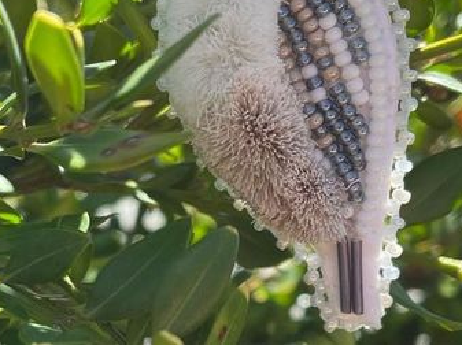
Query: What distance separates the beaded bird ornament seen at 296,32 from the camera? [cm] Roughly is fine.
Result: ~32 centimetres
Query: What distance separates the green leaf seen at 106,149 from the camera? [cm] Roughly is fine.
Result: ~27 centimetres
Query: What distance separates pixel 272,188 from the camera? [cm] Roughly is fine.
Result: ~32 centimetres
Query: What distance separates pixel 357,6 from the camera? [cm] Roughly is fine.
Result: ~33 centimetres
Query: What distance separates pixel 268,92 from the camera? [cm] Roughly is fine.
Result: ~32 centimetres
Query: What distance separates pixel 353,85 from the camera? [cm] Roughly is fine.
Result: ~32 centimetres
